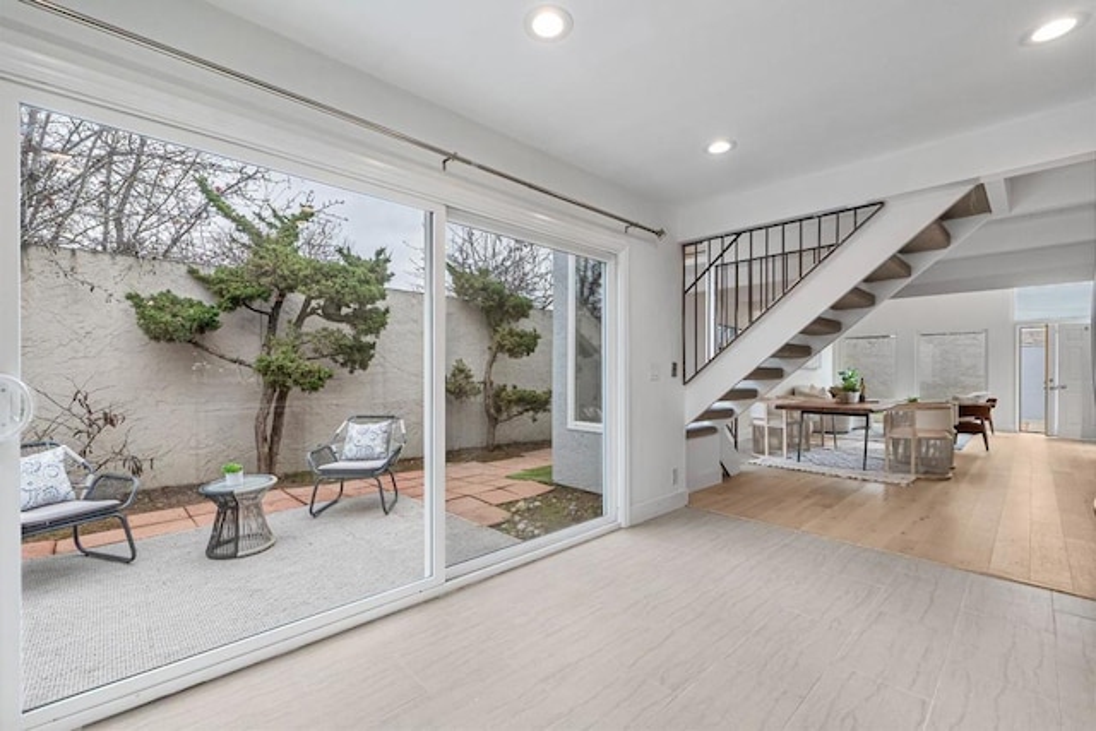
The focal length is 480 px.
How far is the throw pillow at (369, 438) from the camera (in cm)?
234.6
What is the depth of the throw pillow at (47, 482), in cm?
158.9
